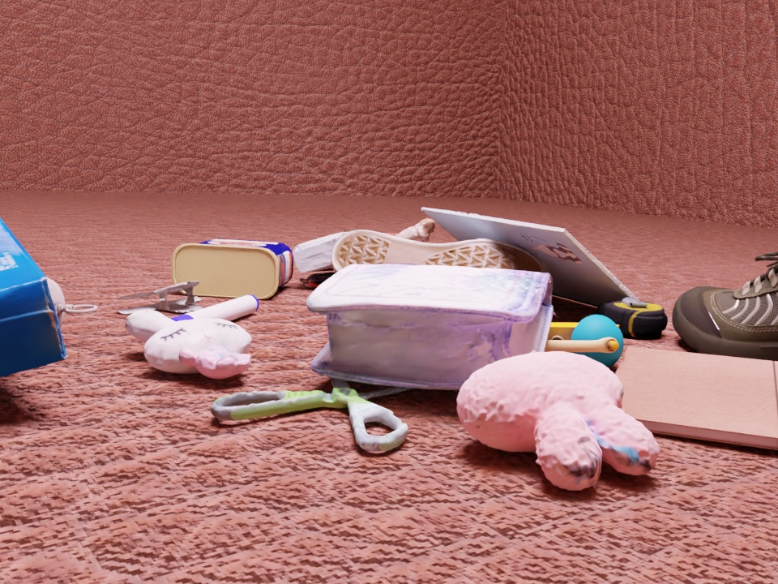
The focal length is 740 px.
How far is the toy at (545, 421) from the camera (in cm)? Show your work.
Edges: (476, 370), (650, 471)
Actual size ≈ 11.2 cm
Size in pixels = √((650 - 476)² + (471 - 370)²) = 201 px
Depth = focal length × actual size / size in pixels = 740 × 11.2 / 201 = 41.2 cm
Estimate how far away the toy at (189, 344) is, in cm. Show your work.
Edges: (129, 321), (251, 336)
Actual size ≈ 9.0 cm
Size in pixels = √((251 - 129)² + (336 - 321)²) = 123 px
Depth = focal length × actual size / size in pixels = 740 × 9.0 / 123 = 54.1 cm
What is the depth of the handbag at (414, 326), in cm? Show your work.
Edges: (306, 305), (551, 319)
Actual size ≈ 17.5 cm
Size in pixels = √((551 - 306)² + (319 - 305)²) = 245 px
Depth = focal length × actual size / size in pixels = 740 × 17.5 / 245 = 52.9 cm
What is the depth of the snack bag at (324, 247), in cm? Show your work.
Edges: (293, 249), (356, 231)
Actual size ≈ 8.5 cm
Size in pixels = √((356 - 293)² + (249 - 231)²) = 66 px
Depth = focal length × actual size / size in pixels = 740 × 8.5 / 66 = 95.3 cm
